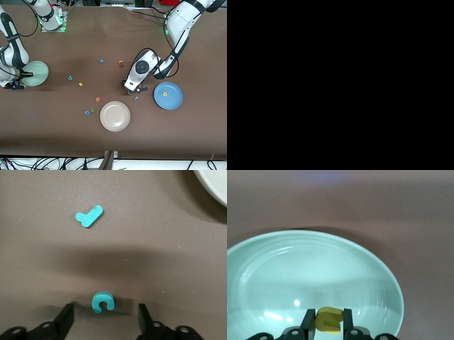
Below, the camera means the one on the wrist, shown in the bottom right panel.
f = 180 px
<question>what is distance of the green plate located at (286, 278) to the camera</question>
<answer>Measured from the camera, the green plate located at (286, 278) is 180 millimeters away.</answer>
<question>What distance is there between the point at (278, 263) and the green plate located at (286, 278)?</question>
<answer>Straight-line distance, the point at (278, 263) to the green plate located at (286, 278): 19 millimeters.</answer>
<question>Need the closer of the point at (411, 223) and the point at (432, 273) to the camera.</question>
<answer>Of the two, the point at (411, 223) and the point at (432, 273), the one nearest the camera is the point at (411, 223).</answer>
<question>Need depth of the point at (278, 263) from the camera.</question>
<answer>The point at (278, 263) appears at a camera distance of 171 millimeters.</answer>
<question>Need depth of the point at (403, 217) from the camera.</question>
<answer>The estimated depth of the point at (403, 217) from the camera is 158 millimeters.</answer>
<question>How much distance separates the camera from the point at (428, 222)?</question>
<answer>The range from the camera to the point at (428, 222) is 160 millimeters.</answer>
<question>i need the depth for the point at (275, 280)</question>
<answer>The camera sees the point at (275, 280) at a depth of 181 millimeters.</answer>
